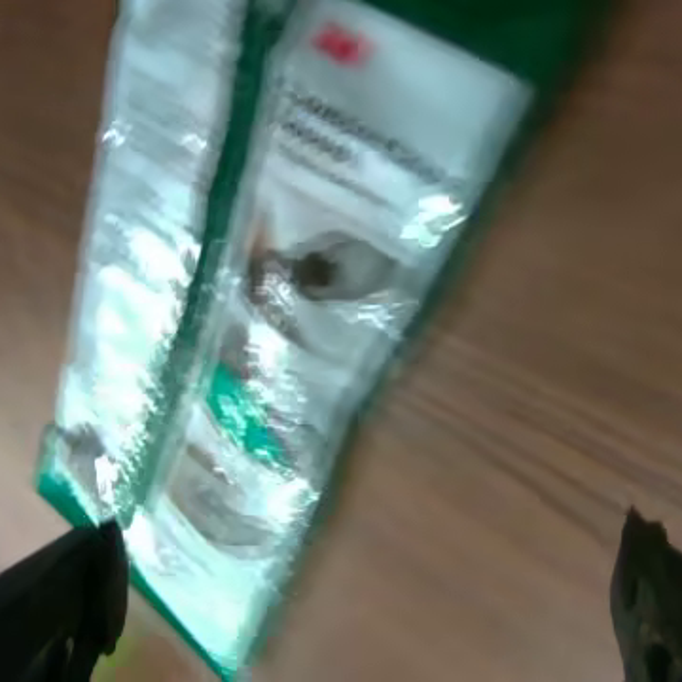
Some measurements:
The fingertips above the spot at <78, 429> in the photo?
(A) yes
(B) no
B

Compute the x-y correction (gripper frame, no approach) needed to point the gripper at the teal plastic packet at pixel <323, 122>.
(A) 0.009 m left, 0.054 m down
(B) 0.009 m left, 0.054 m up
B

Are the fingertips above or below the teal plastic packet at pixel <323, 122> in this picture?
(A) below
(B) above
A

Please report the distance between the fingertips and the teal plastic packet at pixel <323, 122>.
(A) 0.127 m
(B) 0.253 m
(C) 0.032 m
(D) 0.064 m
A

